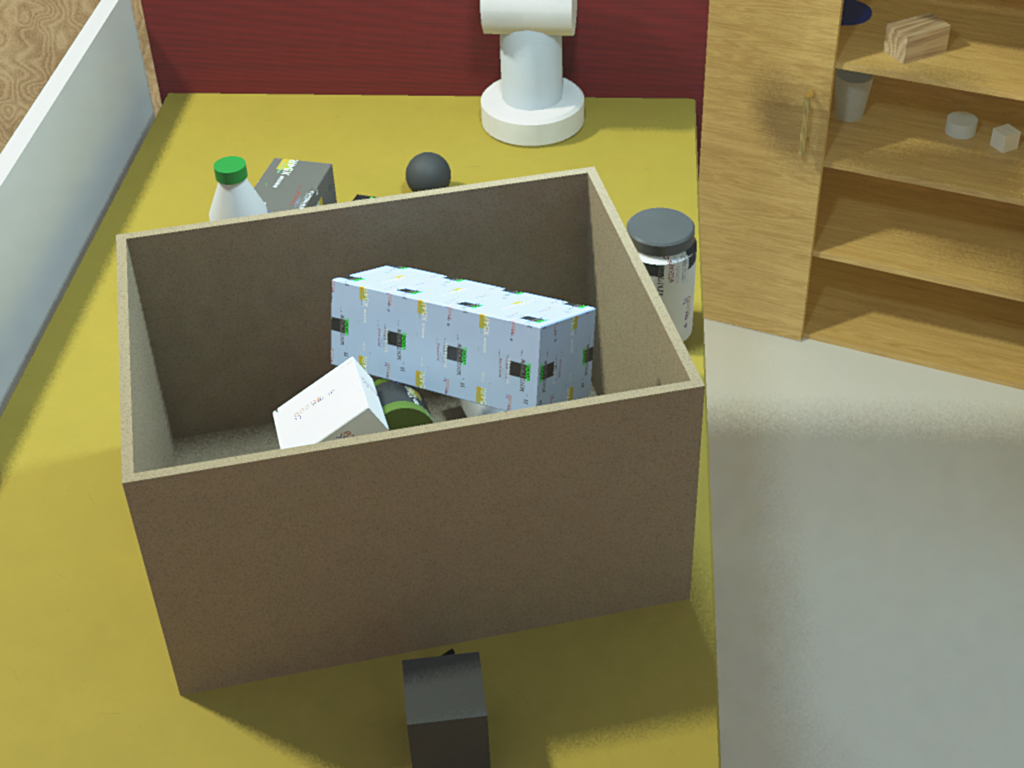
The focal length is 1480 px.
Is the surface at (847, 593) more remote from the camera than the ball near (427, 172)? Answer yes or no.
Yes
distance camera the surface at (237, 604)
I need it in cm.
106
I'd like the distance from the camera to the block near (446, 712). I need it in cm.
101
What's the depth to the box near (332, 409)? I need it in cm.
107
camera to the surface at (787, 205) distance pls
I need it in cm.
253
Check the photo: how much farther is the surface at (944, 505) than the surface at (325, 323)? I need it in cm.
108
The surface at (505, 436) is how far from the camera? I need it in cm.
102
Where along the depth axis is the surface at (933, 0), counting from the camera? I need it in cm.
249
